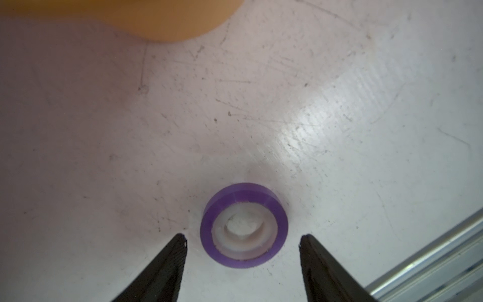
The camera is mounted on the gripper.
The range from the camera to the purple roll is 11 cm.
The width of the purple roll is 5 cm.
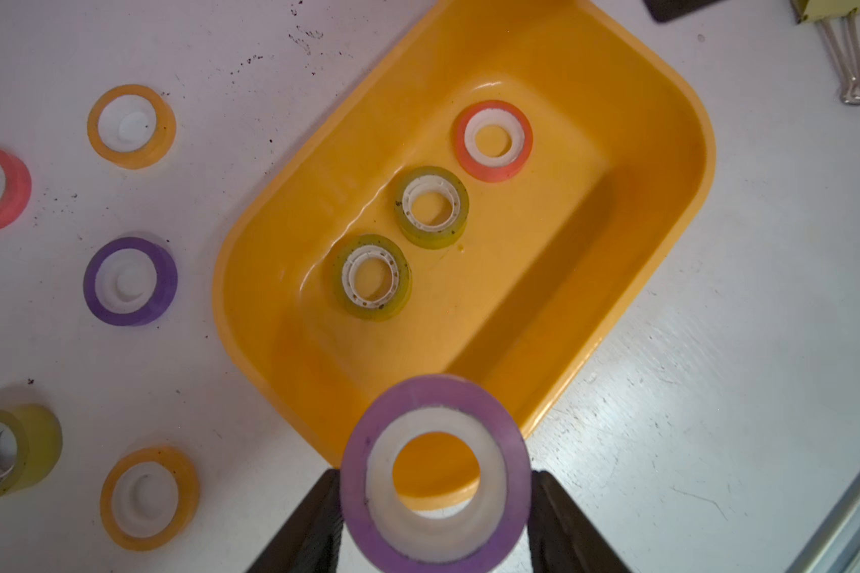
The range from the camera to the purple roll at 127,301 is 22 cm.
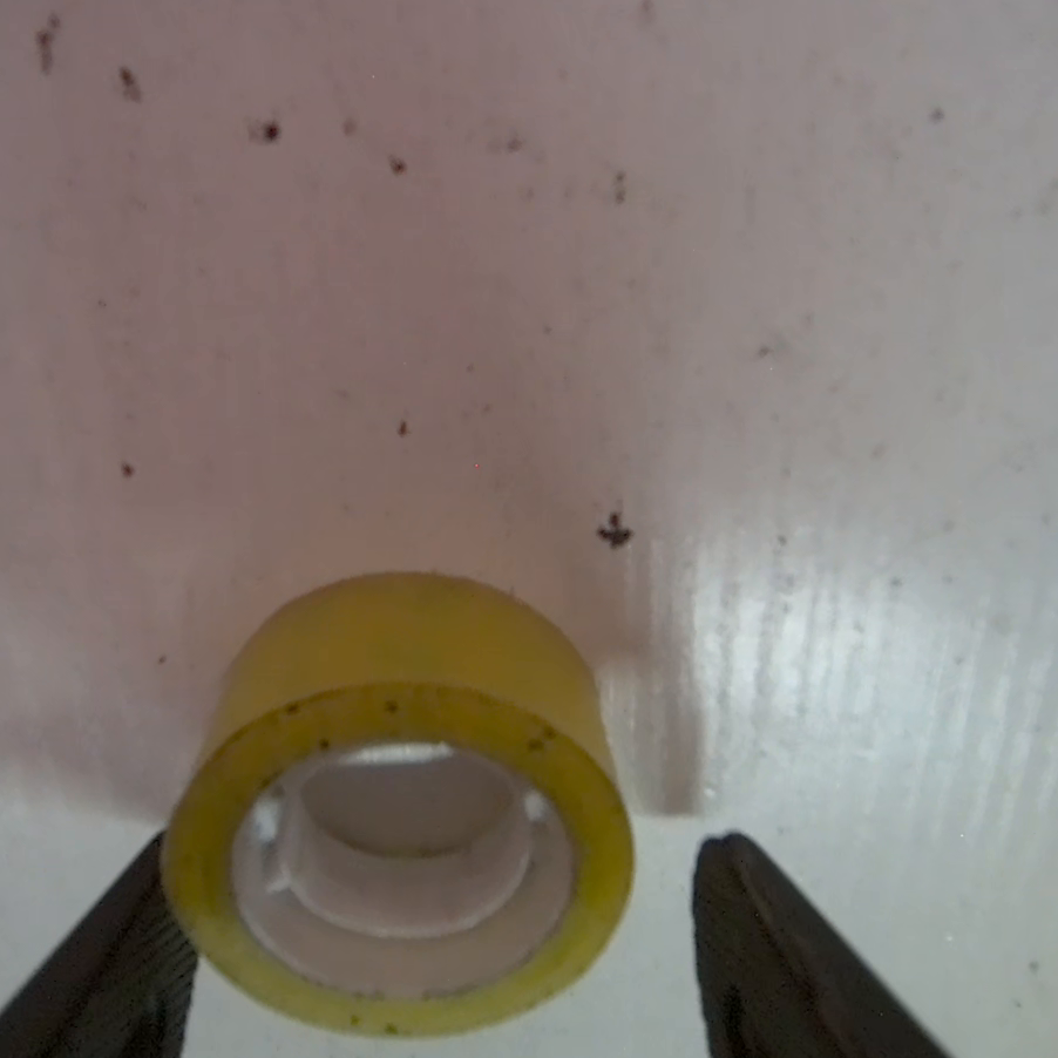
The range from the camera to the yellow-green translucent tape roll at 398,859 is 10 cm.
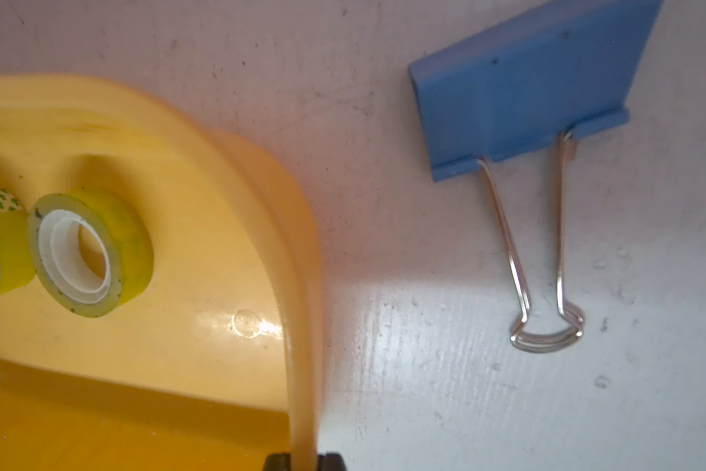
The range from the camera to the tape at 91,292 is 15 cm.
